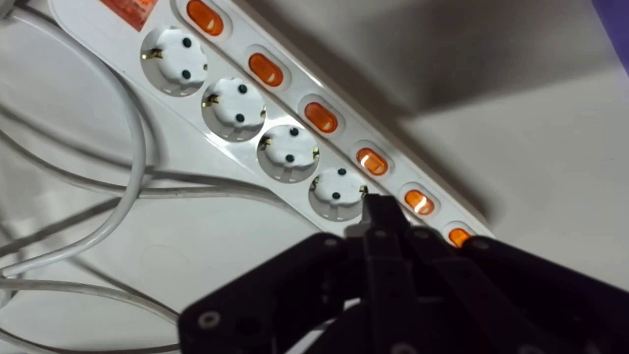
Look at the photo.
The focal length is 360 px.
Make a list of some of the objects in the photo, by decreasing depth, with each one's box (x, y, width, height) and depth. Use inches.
1. white cable: [0, 9, 146, 268]; 9.9 in
2. white power strip: [49, 0, 444, 242]; 8.0 in

